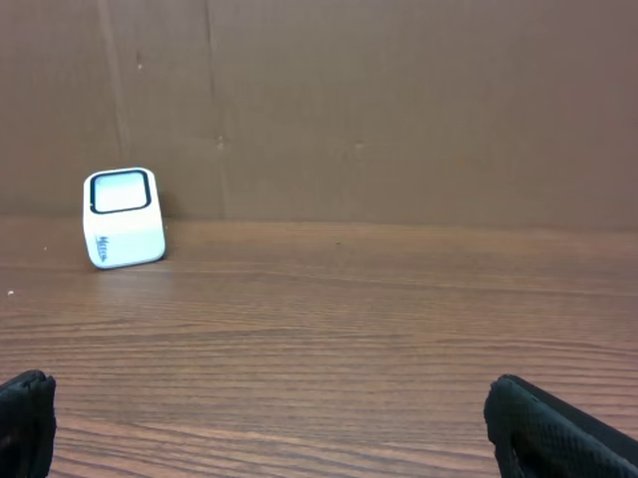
camera to the brown cardboard wall at 392,106 distance pls
(Unit: centimeters) Leave out the unit.
=> 56.6
How far does the spot at pixel 449,105 lie from the point of view of this shot? (Unit: centimeters) Leave out the unit.
=> 56.2
the camera and the spot at pixel 144,35 less than 100 centimetres apart? Reply YES or NO.
=> YES
Now find how far the brown cardboard wall at 392,106 is from the spot at pixel 418,166. (Unit: centimeters) Leave out the unit.
=> 8.9
how far away is the spot at pixel 234,225 from the camera in this shot
(Unit: centimeters) Leave out the unit.
=> 62.4
